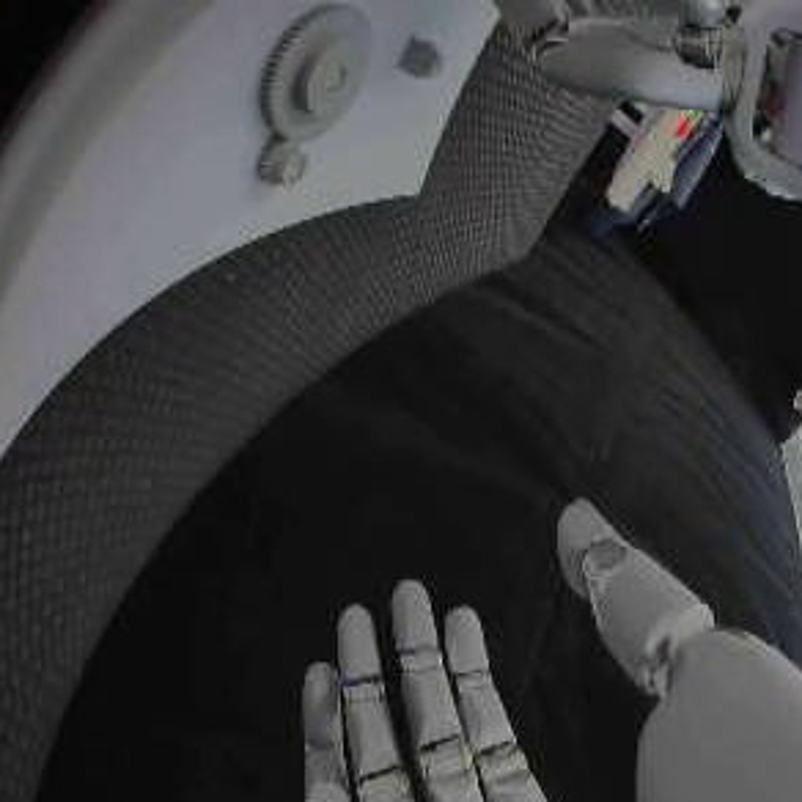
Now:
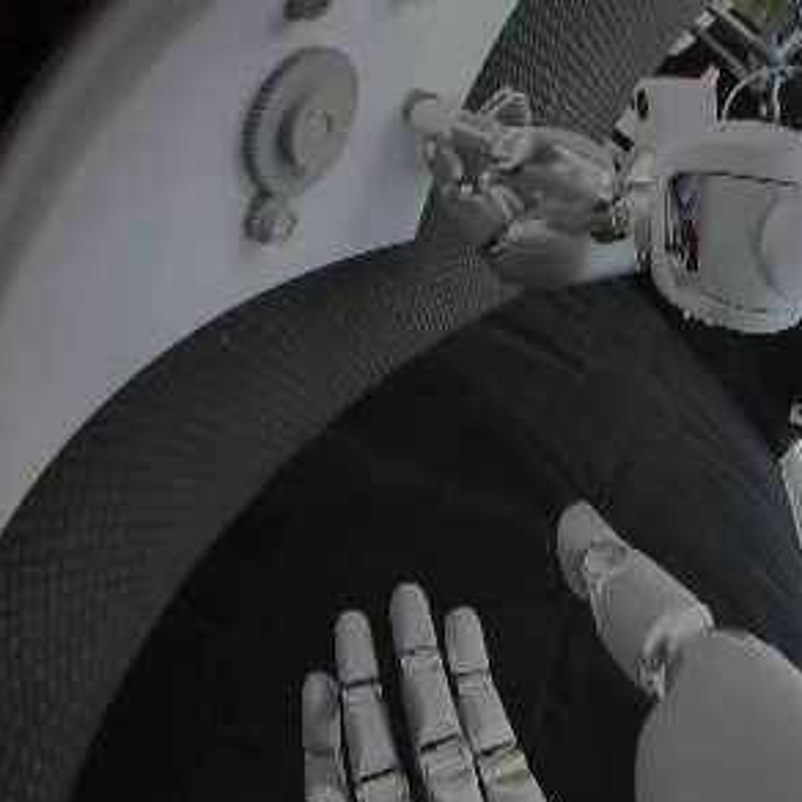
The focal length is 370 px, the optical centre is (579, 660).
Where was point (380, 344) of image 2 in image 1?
[381, 295]
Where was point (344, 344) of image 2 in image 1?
[345, 291]
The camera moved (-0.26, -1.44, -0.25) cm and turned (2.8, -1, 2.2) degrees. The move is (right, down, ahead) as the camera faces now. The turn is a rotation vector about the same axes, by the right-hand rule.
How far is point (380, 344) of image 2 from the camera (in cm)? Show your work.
In image 1: (381, 295)
Lens distortion: too large to triangulate
Depth ~ 25.8 cm
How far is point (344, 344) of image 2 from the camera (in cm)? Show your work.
In image 1: (345, 291)
Lens distortion: too large to triangulate
Depth ~ 21.2 cm
